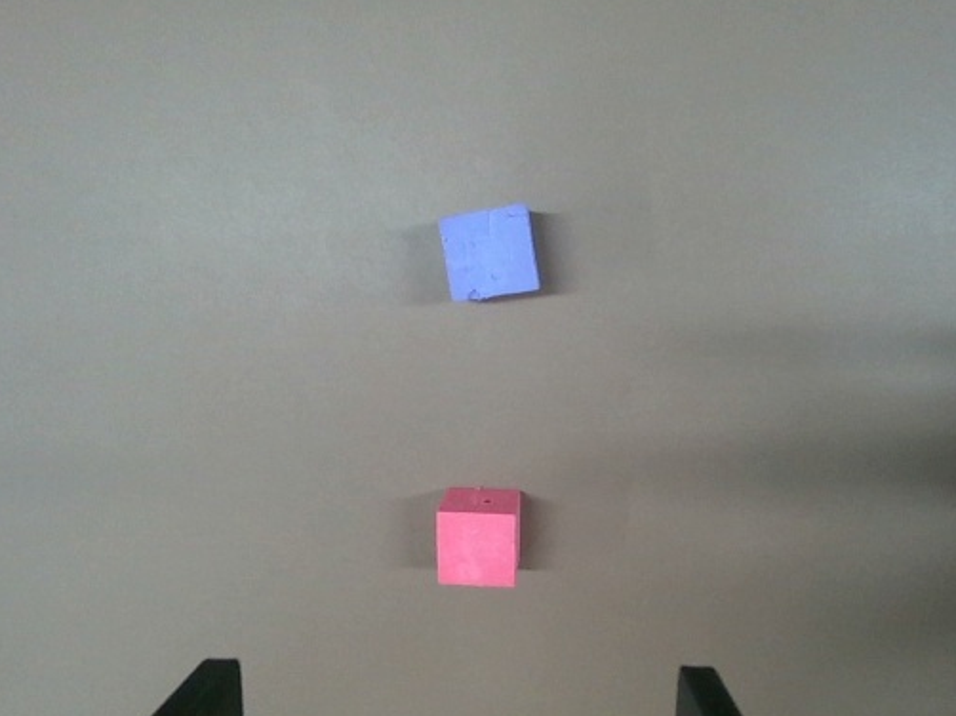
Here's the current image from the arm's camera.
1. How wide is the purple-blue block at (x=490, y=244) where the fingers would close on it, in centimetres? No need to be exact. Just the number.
6
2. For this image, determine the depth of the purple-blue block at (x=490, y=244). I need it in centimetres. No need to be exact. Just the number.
51
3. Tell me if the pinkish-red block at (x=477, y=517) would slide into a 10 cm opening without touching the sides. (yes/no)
Yes.
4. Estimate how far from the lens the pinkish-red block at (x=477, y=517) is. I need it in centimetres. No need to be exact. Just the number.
56
